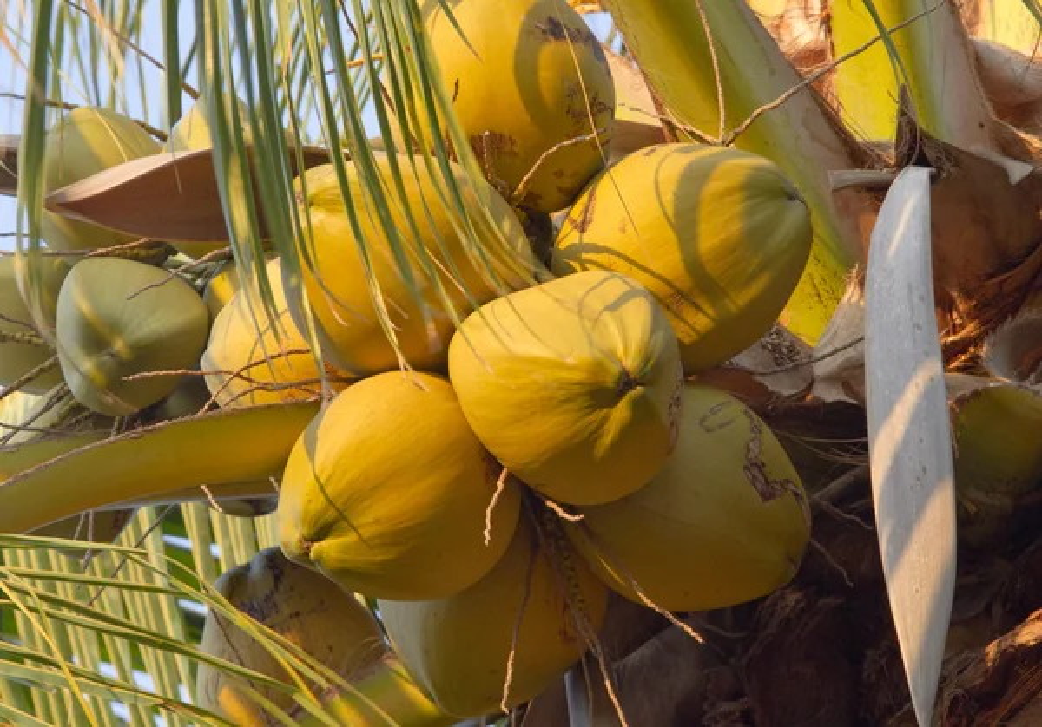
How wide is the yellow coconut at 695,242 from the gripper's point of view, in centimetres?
19.3
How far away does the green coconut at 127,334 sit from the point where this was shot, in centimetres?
212.7
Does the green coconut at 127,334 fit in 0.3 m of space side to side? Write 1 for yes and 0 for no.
1
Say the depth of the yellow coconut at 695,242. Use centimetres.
192.7
